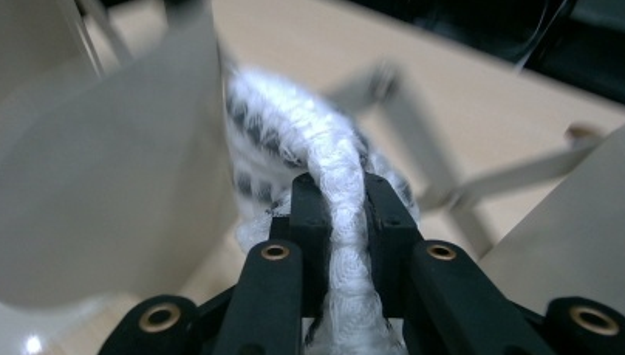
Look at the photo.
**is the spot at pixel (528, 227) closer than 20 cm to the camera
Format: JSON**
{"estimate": true}

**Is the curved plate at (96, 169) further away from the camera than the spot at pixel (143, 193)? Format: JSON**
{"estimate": false}

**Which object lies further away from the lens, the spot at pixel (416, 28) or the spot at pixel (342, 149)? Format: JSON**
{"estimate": "spot at pixel (416, 28)"}

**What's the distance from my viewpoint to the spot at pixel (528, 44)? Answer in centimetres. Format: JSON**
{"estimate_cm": 171.4}

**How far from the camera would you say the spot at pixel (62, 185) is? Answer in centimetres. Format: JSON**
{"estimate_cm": 9.5}

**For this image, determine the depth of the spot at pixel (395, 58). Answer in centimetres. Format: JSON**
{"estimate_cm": 41.2}

